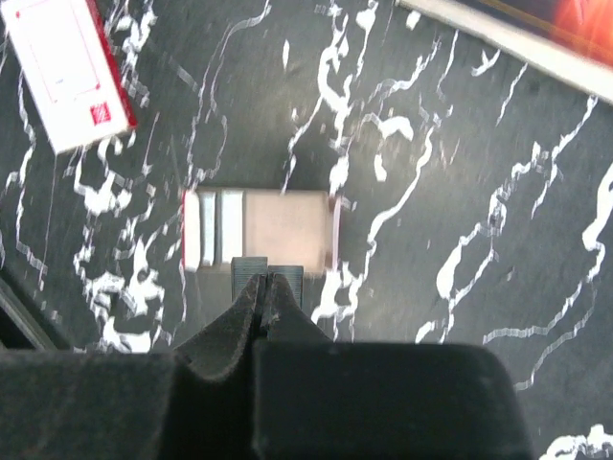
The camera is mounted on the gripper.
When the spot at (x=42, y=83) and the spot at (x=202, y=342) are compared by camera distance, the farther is the spot at (x=42, y=83).
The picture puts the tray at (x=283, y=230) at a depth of 8.1 inches.
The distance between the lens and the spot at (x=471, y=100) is 7.7 inches.
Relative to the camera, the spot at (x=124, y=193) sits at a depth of 8.2 inches.
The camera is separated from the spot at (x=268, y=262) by 8.2 inches.
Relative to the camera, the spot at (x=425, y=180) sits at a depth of 8.0 inches.
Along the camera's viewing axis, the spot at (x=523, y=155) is 7.9 inches out.
